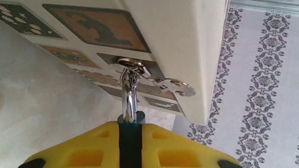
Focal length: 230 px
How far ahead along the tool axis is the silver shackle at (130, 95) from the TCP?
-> 0.6 centimetres
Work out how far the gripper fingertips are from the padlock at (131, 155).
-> 1.1 centimetres
